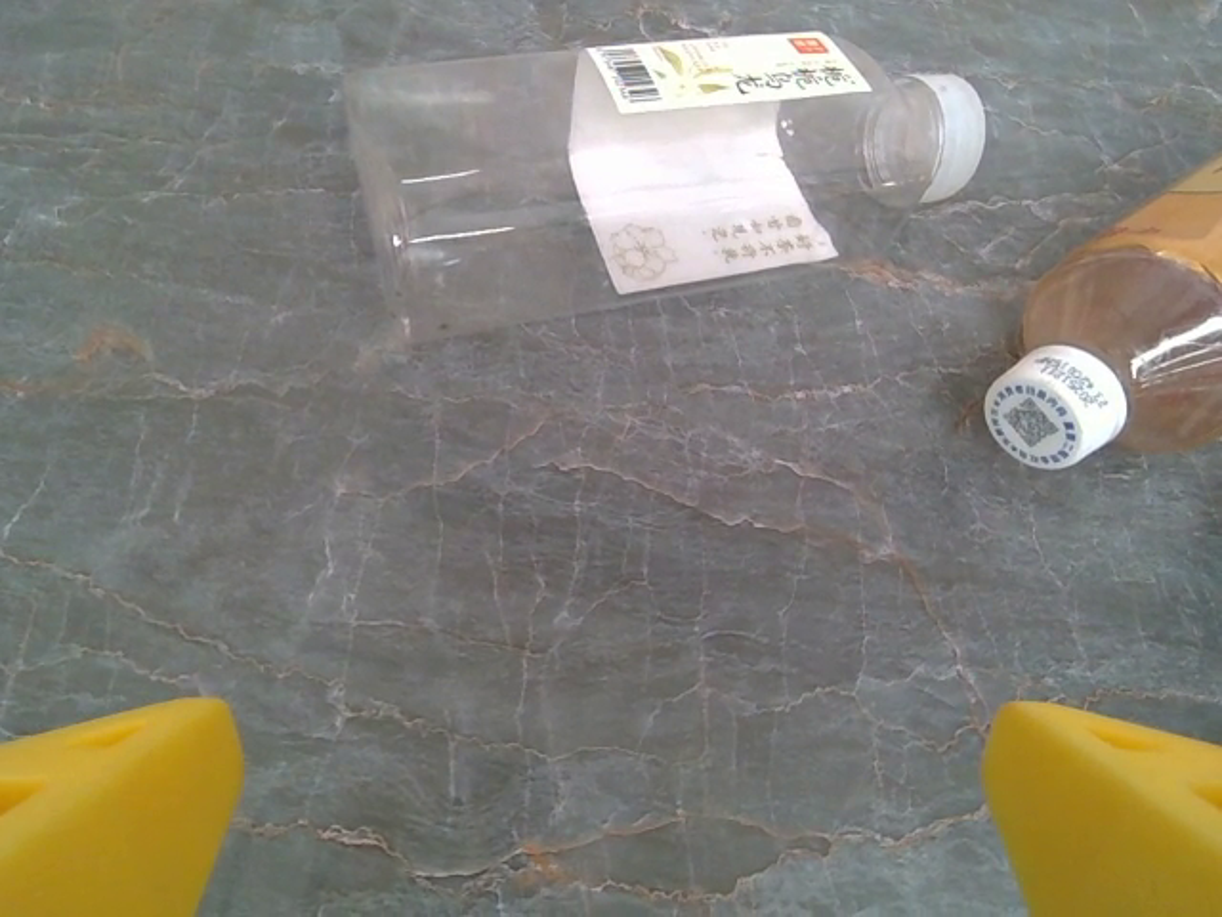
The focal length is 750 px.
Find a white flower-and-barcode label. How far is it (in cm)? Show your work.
Pixel: (690, 191)
Opposite edges: (712, 41), (731, 275)
Size in the image = √((731 − 712)² + (275 − 41)²) = 235 px
Real size ≈ 7.0 cm
Depth = focal length × real size ÷ size in the image = 750 × 7.0 ÷ 235 = 22.3 cm
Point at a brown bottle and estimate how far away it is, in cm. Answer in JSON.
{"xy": [1121, 325], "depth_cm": 20.1}
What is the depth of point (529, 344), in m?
0.228
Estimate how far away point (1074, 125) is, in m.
0.305
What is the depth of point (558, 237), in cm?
20.5
